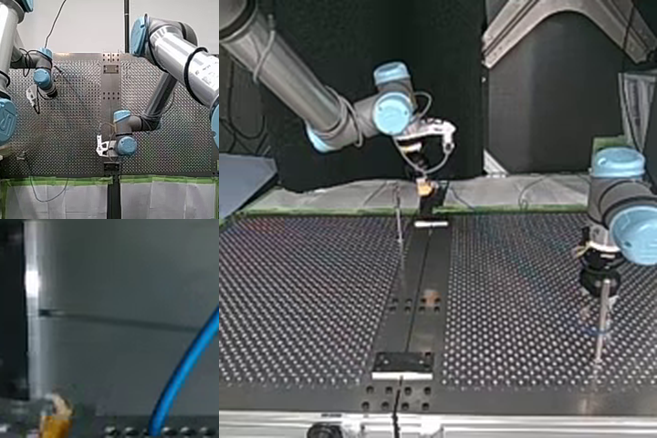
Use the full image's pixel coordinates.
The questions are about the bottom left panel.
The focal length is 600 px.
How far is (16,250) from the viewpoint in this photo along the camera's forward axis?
0.32m

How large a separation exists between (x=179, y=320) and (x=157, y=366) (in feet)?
0.09

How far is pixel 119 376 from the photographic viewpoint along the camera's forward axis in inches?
12.48

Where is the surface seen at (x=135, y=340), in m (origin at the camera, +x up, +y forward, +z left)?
(-0.006, 0.310, -0.013)

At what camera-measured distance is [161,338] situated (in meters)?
0.30

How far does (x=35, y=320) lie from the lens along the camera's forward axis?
326 mm

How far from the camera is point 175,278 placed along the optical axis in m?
0.30

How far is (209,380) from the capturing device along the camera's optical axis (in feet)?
0.98

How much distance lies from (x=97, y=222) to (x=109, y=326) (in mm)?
53

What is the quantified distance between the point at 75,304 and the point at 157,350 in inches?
1.96

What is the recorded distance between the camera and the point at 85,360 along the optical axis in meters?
0.32

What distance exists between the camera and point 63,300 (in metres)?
0.32

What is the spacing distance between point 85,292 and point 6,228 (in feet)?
0.17

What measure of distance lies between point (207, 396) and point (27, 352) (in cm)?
10.0

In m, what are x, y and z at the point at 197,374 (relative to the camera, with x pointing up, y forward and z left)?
(-0.023, 0.301, -0.045)

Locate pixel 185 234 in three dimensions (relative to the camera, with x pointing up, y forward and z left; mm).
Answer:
(45, 290, -37)

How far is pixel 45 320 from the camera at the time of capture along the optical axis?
1.071ft
